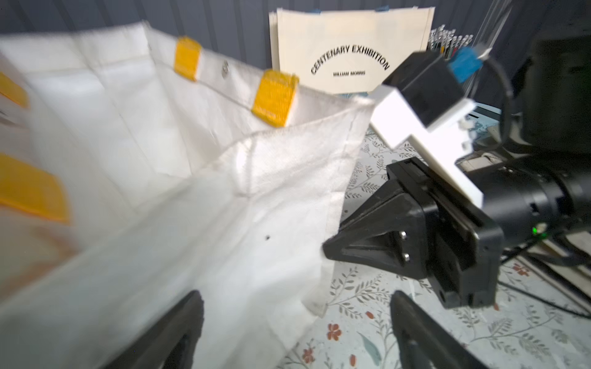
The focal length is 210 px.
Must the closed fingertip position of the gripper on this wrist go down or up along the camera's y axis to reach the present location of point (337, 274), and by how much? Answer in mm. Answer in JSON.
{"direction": "down", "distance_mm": 65}

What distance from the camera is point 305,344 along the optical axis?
0.225 m

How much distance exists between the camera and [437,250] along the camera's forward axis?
145 mm

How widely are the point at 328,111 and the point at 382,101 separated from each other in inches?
1.12

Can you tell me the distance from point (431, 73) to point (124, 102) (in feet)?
0.937

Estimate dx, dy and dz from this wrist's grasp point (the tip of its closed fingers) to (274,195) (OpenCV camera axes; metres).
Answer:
(-0.012, -0.045, 0.019)

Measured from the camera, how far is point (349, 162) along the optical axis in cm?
12.4

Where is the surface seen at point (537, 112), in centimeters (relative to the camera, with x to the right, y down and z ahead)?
(14.3, -4.0, 12.2)

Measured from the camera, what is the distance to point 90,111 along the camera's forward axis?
204 mm

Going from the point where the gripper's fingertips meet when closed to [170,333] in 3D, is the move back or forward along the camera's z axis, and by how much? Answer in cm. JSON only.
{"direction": "back", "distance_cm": 2.4}

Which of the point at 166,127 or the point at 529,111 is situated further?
the point at 166,127

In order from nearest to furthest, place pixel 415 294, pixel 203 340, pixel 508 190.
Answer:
1. pixel 203 340
2. pixel 508 190
3. pixel 415 294

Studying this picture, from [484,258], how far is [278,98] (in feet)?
0.492

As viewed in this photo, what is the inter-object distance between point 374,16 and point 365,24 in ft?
0.075

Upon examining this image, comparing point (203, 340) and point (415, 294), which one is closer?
point (203, 340)

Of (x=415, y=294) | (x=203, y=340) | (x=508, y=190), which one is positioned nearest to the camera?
(x=203, y=340)

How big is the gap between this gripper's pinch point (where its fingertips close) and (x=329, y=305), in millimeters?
186

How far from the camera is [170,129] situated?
254 millimetres

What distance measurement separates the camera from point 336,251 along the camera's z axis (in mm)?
166

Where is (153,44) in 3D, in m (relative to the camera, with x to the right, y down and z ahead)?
(-0.149, -0.137, 0.216)

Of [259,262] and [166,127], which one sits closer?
[259,262]

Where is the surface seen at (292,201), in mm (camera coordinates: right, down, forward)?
(-2, 10, 127)

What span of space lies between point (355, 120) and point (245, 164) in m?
0.061

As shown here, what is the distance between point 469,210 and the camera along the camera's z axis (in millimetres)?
125

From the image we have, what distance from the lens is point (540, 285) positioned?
27.2 cm

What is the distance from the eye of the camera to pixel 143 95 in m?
0.233

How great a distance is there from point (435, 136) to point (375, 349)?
0.723 feet
